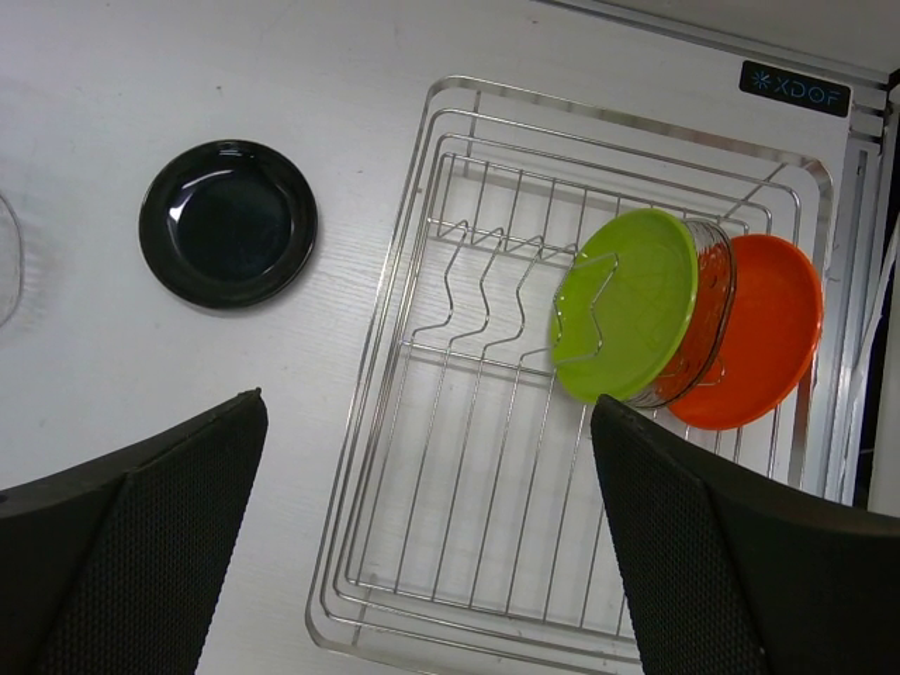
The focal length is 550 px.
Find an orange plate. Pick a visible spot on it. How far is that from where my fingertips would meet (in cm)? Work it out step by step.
Where the fingertips would meet: pixel (427, 407), depth ≈ 14.9 cm
Orange plate: pixel (774, 331), depth ≈ 37.6 cm
Forward = object depth − fingertip depth = 37.6 − 14.9 = 22.7 cm
Right of the fingertips ≈ 22.9 cm
Down from the fingertips ≈ -2.7 cm
Total distance = √(forward² + right² + down²) = √(22.7² + 22.9² + (-2.7)²) = 32.4 cm
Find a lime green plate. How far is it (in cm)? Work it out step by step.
Position in the image: (633, 273)
Edge pixels: (578, 399), (670, 215)
Size in the image = √((670 − 578)² + (399 − 215)²) = 206 px
True size ≈ 14.7 cm
Distance = focal length × true size / size in the image = 550 × 14.7 / 206 = 39.2 cm
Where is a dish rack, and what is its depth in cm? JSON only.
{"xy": [467, 558], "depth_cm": 45.8}
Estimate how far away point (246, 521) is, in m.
0.453
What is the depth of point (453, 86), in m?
0.513
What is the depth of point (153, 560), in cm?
9.3
